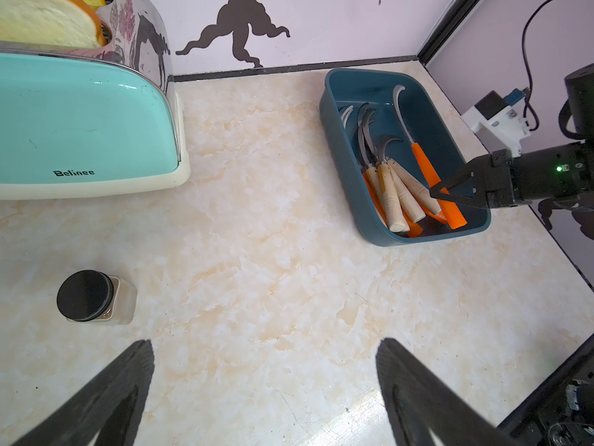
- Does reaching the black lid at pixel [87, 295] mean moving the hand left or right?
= left
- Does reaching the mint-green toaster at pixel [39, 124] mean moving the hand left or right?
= left
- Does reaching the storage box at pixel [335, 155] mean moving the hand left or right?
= right
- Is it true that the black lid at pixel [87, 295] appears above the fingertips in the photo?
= yes
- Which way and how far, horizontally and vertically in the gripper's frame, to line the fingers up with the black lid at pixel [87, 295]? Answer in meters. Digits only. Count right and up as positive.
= (-0.159, -0.077)
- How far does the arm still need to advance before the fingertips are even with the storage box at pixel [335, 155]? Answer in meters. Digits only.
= 0.418
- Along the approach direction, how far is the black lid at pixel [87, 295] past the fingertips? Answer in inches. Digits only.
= 4.3
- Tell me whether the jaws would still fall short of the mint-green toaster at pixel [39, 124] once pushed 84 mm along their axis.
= yes
